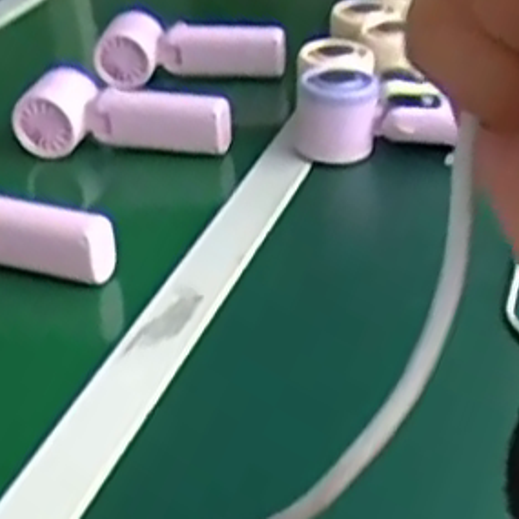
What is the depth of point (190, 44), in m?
0.973
